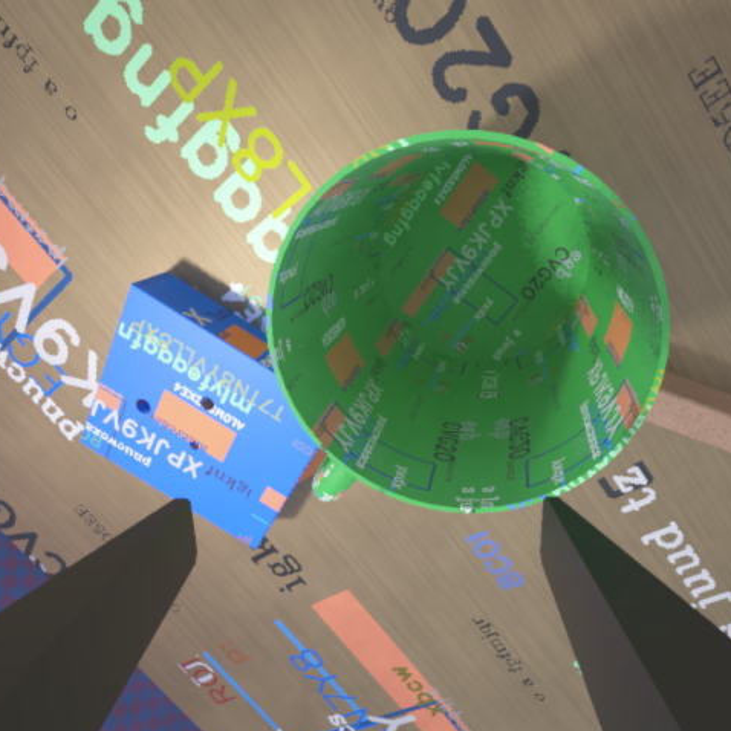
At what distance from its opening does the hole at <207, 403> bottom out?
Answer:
0.7 centimetres
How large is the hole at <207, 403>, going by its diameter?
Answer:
0.7 centimetres
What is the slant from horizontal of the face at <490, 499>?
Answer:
89°
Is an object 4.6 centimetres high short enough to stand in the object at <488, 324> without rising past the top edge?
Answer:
Yes
